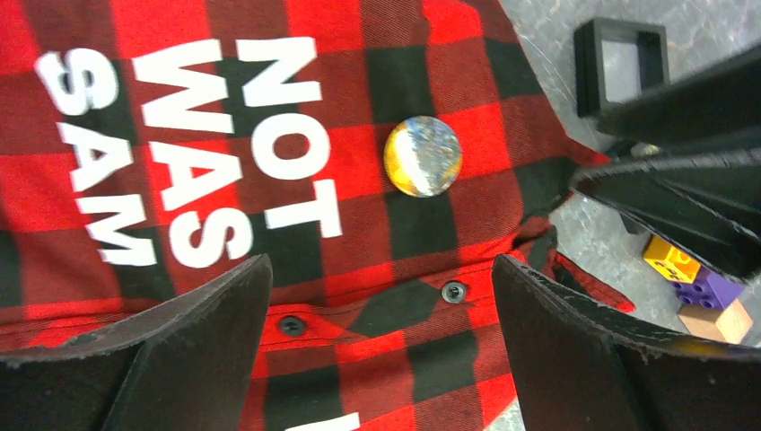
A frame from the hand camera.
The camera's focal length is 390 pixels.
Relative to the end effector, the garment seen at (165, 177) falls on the left.
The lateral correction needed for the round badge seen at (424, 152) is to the right.
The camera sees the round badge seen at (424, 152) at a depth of 8.2 in.
